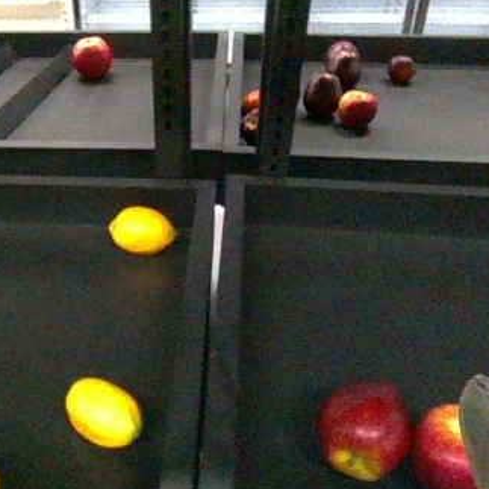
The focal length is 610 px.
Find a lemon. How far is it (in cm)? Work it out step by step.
Position in the image: (102, 409)
Edge pixels: (67, 395), (140, 432)
Size in the image = √((140 − 67)² + (432 − 395)²) = 82 px
True size ≈ 7.8 cm
Depth = focal length × true size ÷ size in the image = 610 × 7.8 ÷ 82 = 58.0 cm
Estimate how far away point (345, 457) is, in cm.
49.8
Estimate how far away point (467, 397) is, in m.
0.100
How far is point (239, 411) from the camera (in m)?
0.592
